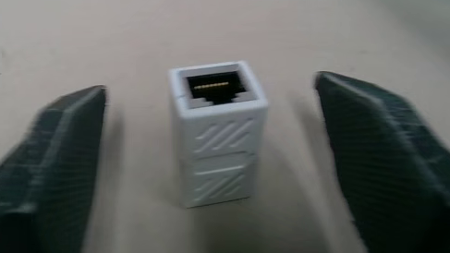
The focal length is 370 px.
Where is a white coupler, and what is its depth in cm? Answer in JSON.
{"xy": [218, 132], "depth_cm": 8.1}
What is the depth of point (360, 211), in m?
0.079
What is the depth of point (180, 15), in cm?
15.9
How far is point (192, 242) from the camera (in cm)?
8.4
